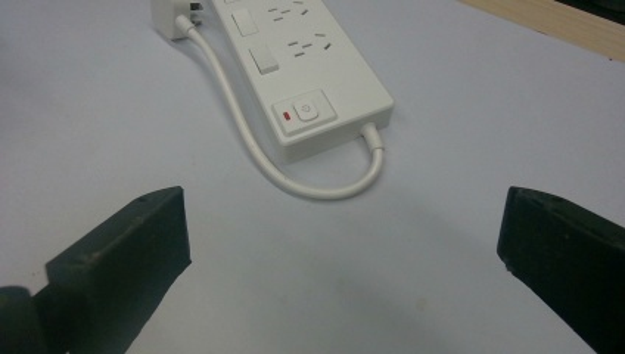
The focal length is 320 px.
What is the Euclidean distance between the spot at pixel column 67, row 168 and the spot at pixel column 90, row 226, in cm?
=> I'd say 5 cm.
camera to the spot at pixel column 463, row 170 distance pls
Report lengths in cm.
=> Estimated at 22 cm.
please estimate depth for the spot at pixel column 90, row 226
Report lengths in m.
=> The camera is 0.20 m from the spot at pixel column 90, row 226.
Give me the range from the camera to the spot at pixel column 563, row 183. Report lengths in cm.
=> 22 cm from the camera.
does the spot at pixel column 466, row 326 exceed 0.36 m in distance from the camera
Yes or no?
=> No
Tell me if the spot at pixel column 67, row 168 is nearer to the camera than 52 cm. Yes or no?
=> Yes
